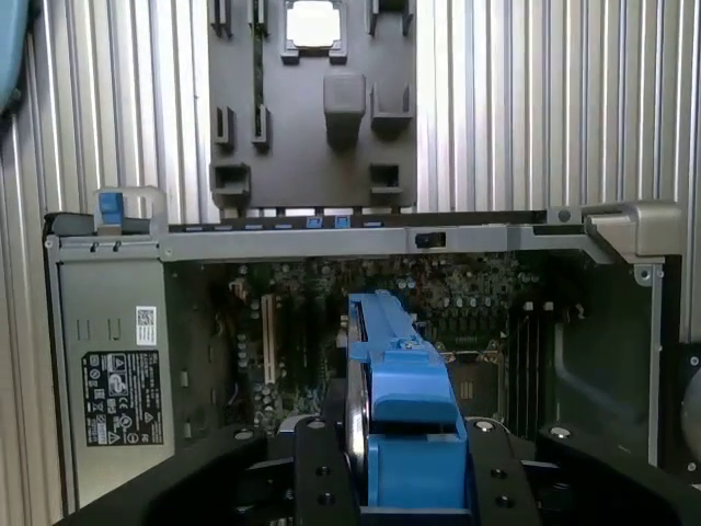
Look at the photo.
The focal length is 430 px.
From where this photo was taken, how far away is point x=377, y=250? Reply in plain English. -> About 10.8 inches from the camera.
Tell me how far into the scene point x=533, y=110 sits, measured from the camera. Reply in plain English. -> Approximately 17.4 inches.
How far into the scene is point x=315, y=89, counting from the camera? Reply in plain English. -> About 16.8 inches from the camera.
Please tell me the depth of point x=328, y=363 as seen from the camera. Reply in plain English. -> 16.9 inches from the camera.
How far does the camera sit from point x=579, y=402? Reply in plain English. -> 15.8 inches.
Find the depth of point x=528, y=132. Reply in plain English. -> It's roughly 17.6 inches from the lens.
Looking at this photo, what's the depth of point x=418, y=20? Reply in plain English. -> It's roughly 17.1 inches from the lens.
